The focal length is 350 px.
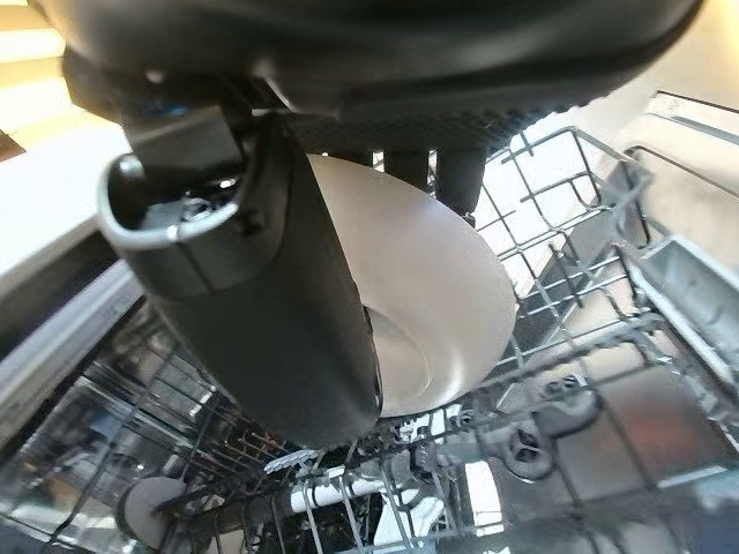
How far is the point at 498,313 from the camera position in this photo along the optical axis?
12.8 centimetres

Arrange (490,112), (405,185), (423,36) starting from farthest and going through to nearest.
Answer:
(405,185) → (490,112) → (423,36)

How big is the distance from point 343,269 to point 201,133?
0.04 meters

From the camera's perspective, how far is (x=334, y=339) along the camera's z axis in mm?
70

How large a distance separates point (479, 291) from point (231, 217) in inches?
3.73

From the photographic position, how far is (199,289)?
1.93 inches

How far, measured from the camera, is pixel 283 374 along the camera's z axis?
0.06 metres

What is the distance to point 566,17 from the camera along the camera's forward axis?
1.77 inches

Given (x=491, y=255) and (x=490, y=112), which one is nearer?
(x=490, y=112)

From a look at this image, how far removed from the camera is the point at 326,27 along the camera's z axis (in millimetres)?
43

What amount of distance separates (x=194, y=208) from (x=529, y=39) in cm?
5.1

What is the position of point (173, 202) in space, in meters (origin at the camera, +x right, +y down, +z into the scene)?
(-0.027, -0.012, 0.049)

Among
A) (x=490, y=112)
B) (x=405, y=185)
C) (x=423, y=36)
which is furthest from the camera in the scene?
(x=405, y=185)

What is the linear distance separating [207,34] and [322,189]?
0.06 m

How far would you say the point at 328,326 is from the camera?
6.7cm

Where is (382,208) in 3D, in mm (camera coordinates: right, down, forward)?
(4, -25, 108)

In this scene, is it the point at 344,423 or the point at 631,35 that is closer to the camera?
the point at 631,35

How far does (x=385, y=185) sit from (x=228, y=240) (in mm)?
72

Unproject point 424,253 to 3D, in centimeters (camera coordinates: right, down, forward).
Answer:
(1.8, -1.2, 11.2)

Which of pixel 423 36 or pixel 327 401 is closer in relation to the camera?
pixel 423 36

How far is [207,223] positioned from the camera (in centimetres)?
4.4

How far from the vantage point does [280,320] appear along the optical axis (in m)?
0.06
